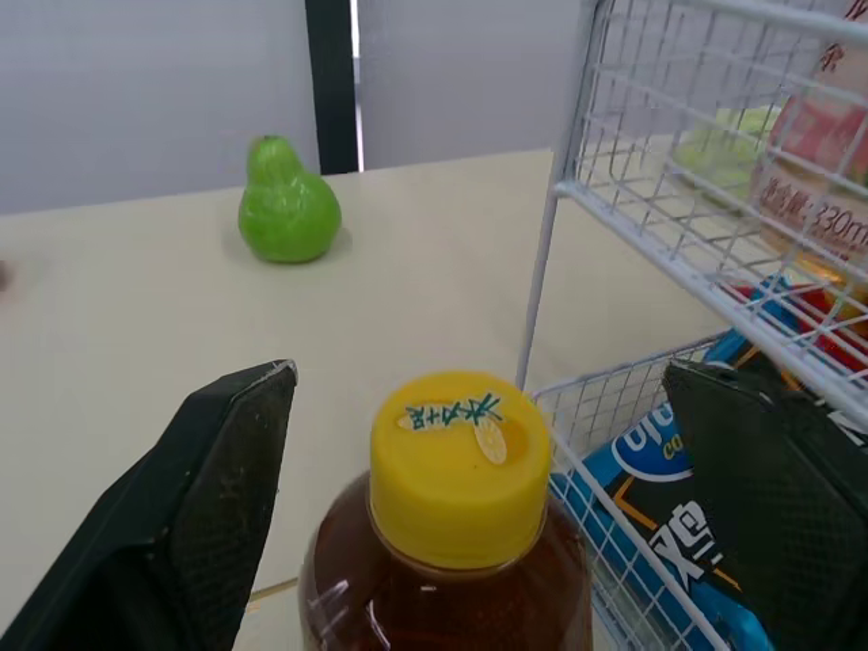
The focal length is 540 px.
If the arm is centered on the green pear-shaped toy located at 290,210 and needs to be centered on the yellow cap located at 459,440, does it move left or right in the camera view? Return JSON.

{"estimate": "right"}

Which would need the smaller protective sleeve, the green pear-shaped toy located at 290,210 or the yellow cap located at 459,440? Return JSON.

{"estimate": "the yellow cap"}

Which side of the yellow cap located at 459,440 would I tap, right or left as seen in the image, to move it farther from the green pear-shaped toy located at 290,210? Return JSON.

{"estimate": "left"}

